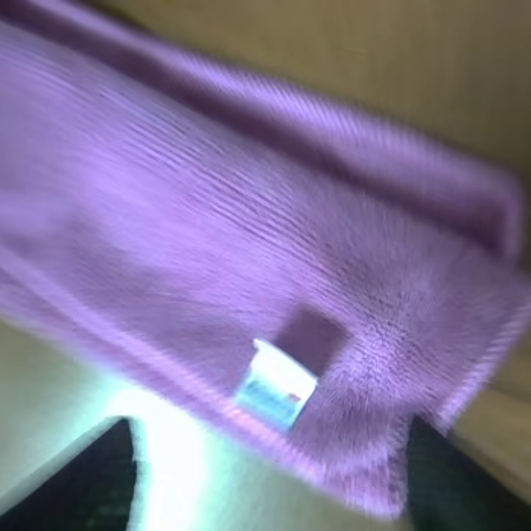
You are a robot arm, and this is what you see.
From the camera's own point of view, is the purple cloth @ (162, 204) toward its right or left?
Left.

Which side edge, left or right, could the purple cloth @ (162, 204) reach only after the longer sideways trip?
Right.

